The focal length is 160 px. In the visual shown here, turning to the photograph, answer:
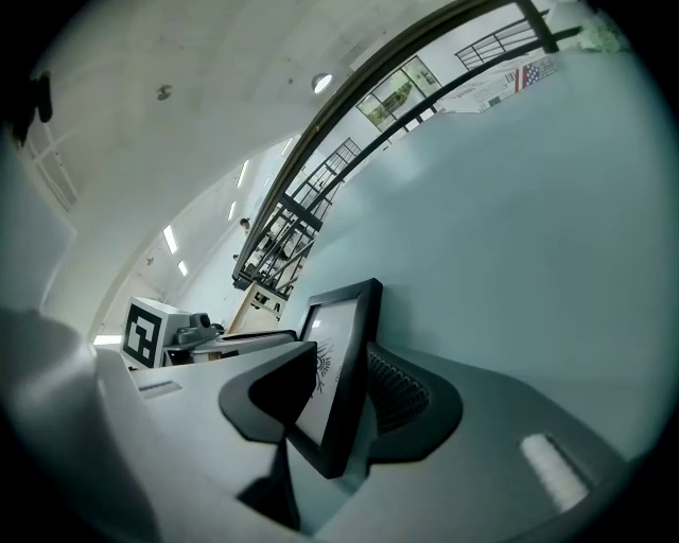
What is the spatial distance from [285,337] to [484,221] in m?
0.20

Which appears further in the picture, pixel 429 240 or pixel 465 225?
pixel 429 240

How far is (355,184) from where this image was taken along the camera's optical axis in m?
0.44

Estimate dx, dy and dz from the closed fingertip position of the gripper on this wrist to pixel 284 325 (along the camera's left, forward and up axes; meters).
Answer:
(0.089, 0.154, -0.055)

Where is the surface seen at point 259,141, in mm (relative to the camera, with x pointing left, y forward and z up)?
(1585, 2484, 2406)

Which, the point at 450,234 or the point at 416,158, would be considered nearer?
the point at 450,234

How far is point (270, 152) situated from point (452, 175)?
5373 mm

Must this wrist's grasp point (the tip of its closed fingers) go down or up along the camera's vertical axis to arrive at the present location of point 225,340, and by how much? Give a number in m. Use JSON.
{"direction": "down", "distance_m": 0.030}

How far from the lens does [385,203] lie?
22.5 centimetres

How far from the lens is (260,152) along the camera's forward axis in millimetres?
2497

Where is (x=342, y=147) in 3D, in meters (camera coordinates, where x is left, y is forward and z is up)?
(-0.076, 4.571, 3.808)

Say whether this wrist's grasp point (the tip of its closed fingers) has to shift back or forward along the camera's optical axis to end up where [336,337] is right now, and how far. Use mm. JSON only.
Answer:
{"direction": "forward", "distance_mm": 28}

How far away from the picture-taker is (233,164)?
2083 mm

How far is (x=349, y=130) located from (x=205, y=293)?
7.52m

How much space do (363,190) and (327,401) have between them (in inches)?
14.85

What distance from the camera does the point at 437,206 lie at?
13.5 cm

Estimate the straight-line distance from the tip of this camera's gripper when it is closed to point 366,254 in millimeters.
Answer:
111

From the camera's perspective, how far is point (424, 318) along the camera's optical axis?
0.09 m

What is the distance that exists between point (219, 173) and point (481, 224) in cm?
297.0

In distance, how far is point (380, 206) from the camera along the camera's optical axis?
0.23m

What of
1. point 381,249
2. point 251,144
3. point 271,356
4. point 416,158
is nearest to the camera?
point 271,356

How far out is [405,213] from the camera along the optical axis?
169 mm

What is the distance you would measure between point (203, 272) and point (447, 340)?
645.3 centimetres

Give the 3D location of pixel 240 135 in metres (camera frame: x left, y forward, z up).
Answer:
(1.819, 2.148, 2.348)

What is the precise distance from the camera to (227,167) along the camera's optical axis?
2.00 m

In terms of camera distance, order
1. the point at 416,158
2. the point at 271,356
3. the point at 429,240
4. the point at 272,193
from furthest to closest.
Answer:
the point at 272,193
the point at 416,158
the point at 429,240
the point at 271,356

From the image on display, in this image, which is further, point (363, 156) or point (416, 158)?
point (363, 156)
